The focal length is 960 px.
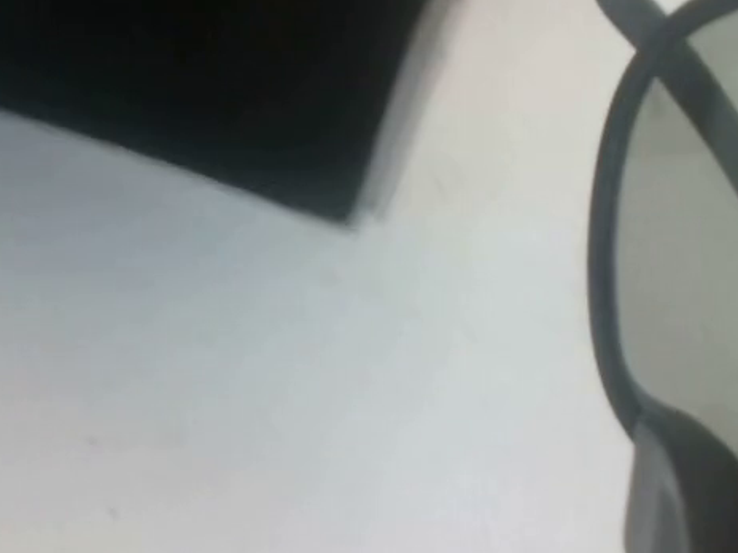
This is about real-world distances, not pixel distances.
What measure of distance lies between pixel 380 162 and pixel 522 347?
0.061m

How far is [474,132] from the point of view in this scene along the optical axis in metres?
0.246

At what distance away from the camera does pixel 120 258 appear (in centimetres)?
26.9

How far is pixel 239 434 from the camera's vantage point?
27.2 cm

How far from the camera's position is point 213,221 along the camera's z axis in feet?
0.860

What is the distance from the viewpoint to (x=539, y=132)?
243 mm

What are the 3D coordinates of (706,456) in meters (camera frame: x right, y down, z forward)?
(0.036, 0.019, 0.102)

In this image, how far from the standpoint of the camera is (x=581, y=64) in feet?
0.782

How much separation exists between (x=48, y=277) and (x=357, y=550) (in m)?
0.117

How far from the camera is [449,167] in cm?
24.8

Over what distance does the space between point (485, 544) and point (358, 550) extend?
3.6cm

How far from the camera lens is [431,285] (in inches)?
10.00

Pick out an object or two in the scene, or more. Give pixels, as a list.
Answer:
- case (180, 38)
- lens (714, 229)

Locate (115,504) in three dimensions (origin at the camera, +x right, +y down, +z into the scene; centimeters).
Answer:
(-7.5, 6.8, 28.4)
